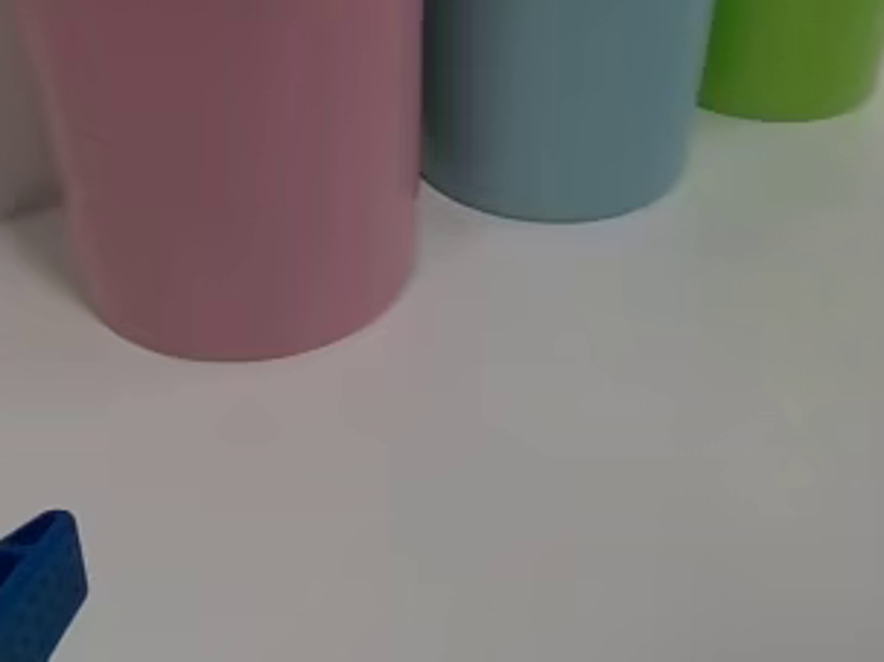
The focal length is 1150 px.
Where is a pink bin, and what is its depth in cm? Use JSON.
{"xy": [208, 18], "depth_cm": 38.6}
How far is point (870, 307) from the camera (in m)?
0.52
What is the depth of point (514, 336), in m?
0.50
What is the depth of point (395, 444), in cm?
44.0
